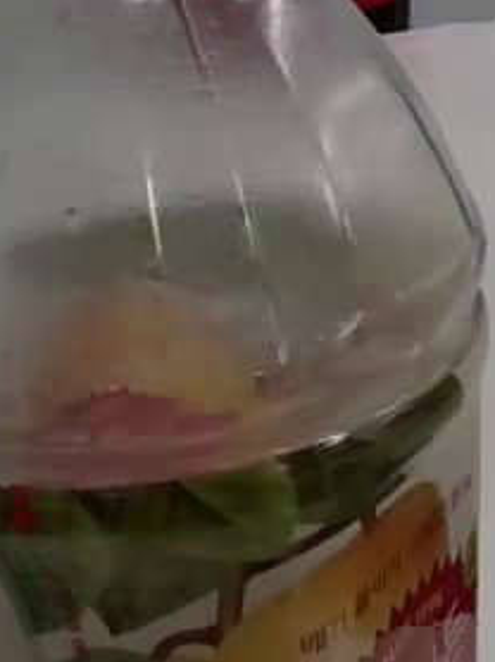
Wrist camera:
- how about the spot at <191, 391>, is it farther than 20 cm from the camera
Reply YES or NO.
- NO
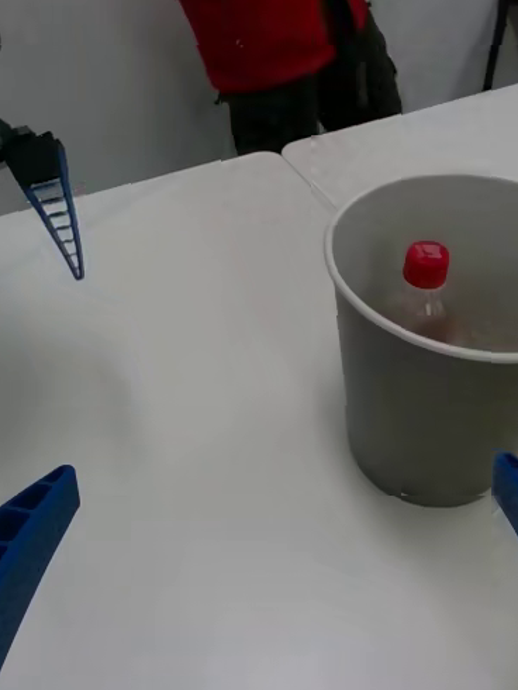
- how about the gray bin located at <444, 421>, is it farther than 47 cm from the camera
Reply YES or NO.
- NO
